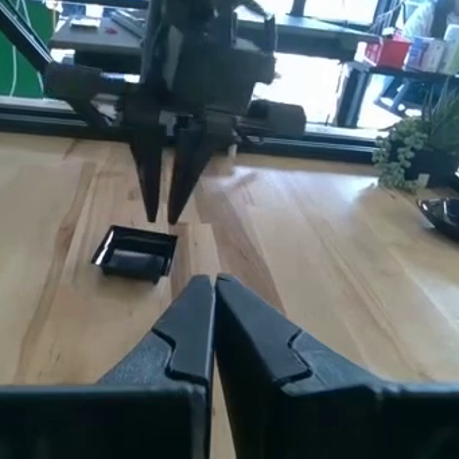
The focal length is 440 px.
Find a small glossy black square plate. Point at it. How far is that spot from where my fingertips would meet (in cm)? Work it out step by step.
Where the fingertips would meet: pixel (217, 292), depth: about 10.9 cm
Small glossy black square plate: pixel (135, 251), depth: about 37.5 cm
Ahead = object depth - fingertip depth = 37.5 - 10.9 = 26.6 cm
Right of the fingertips: about -4.5 cm
Down from the fingertips: about 1.0 cm
Distance = sqrt(ahead^2 + right^2 + down^2) = sqrt(26.6^2 + (-4.5)^2 + 1.0^2) = 27.0 cm
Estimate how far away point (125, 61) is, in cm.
100.1
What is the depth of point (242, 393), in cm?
7.6
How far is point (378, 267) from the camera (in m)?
0.412
